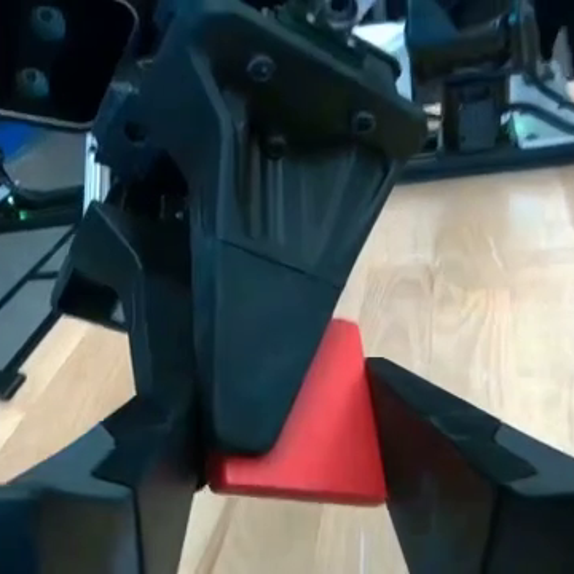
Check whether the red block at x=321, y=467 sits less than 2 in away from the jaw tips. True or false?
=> True
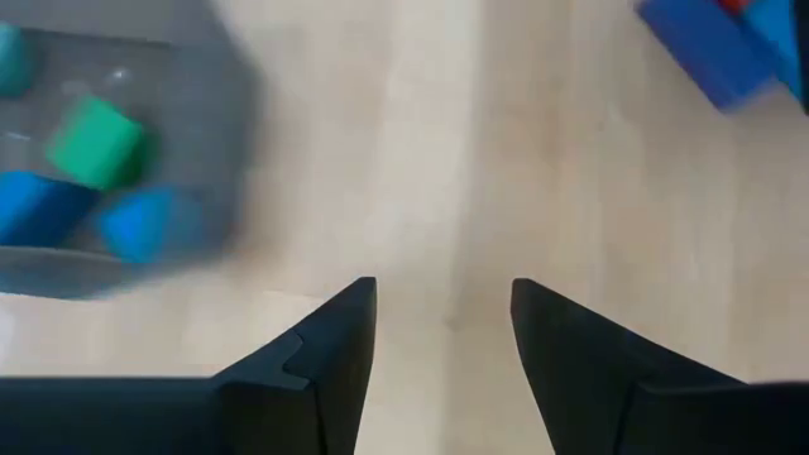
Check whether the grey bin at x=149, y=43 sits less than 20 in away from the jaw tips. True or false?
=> True
